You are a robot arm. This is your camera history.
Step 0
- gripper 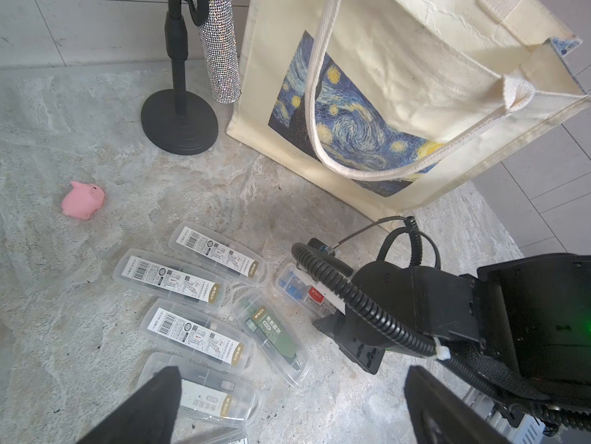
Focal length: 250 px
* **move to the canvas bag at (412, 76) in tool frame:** 10.5 centimetres to the right; 10.5 centimetres up; 19.6 centimetres forward.
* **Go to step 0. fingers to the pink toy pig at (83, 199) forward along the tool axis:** 21.8 centimetres.
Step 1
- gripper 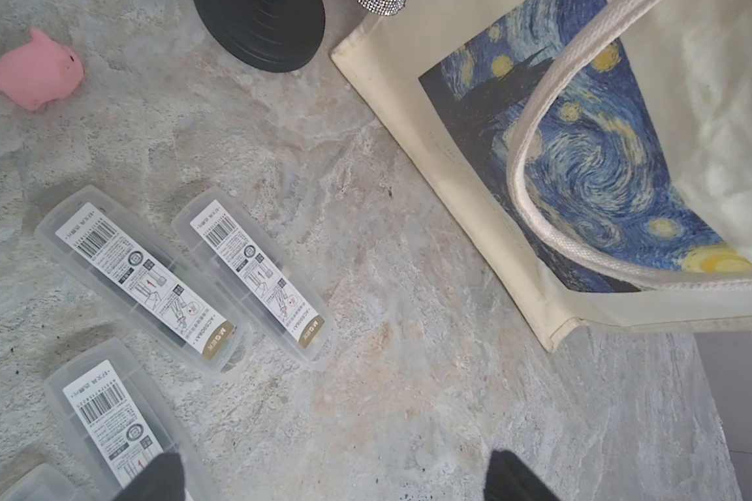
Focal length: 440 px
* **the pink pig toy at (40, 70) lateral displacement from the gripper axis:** 16.9 centimetres to the left.
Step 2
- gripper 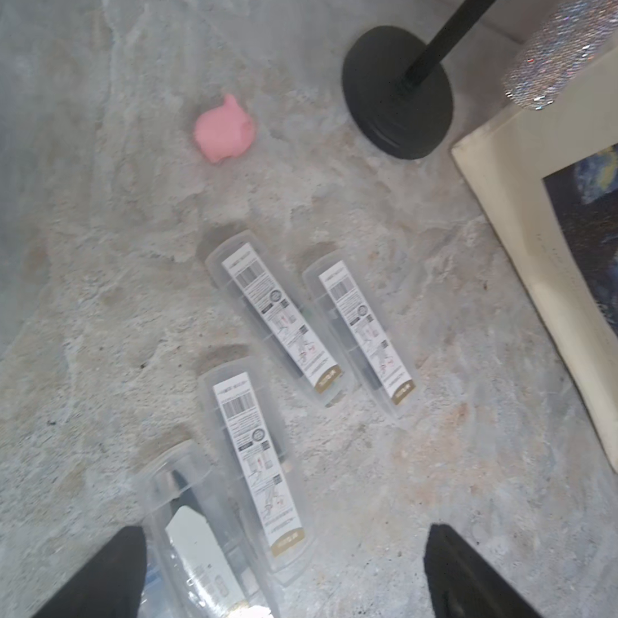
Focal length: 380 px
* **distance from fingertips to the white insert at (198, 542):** 16.5 centimetres.
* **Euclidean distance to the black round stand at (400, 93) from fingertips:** 34.7 centimetres.
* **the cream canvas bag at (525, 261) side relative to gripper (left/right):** Right.
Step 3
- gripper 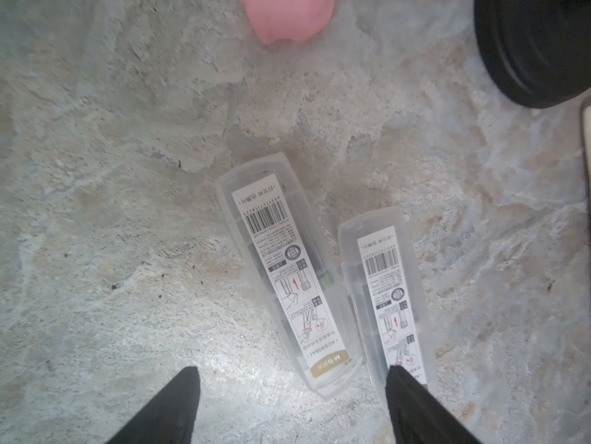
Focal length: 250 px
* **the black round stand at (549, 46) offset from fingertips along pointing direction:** 12.3 centimetres.
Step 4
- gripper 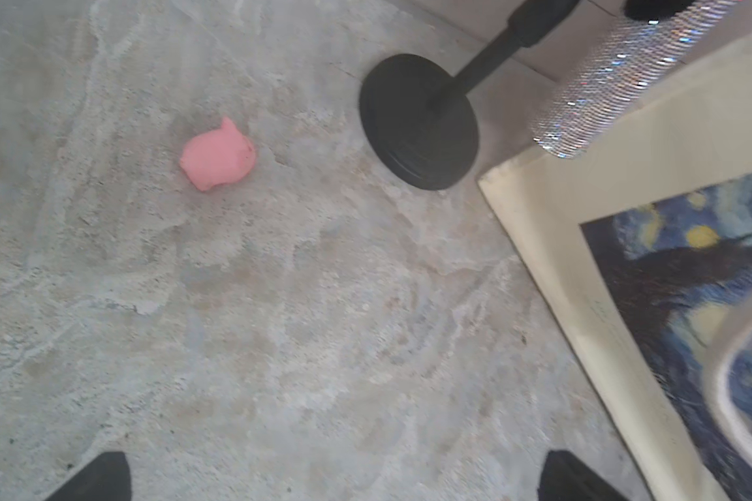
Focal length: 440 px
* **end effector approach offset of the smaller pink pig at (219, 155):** 18.0 centimetres.
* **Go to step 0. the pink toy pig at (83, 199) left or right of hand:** Left.
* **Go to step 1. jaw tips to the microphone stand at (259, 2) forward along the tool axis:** 31.9 centimetres.
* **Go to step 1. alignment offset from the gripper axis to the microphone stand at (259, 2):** 6.3 centimetres to the left; 7.4 centimetres up.
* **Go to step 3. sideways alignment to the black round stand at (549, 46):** 15.8 centimetres to the right.
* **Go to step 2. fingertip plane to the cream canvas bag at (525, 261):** 28.1 centimetres.
